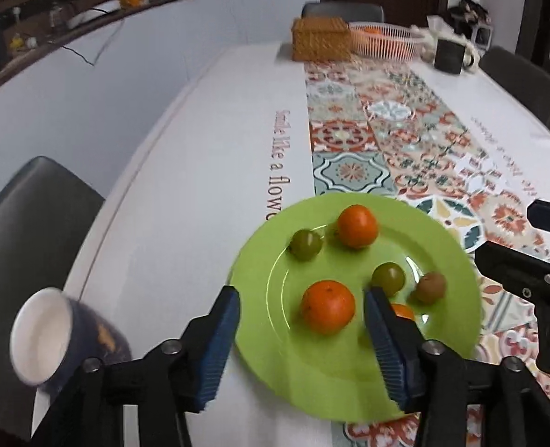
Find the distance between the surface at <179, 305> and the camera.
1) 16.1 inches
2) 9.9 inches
2) 9.9 inches
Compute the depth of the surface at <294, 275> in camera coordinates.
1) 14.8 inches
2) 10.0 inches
2) 10.0 inches
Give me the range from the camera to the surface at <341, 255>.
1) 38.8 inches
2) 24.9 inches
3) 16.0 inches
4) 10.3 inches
4) 10.3 inches
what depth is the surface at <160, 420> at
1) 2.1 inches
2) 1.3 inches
1) 2.1 inches
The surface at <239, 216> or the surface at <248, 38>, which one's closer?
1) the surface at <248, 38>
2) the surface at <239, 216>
2) the surface at <239, 216>
